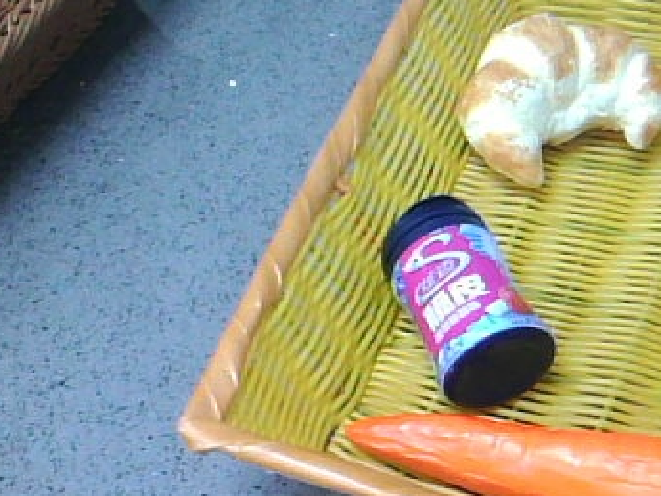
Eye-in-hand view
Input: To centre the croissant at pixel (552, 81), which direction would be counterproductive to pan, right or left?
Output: Left
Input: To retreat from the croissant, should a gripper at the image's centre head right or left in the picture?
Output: Left
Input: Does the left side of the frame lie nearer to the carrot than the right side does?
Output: No
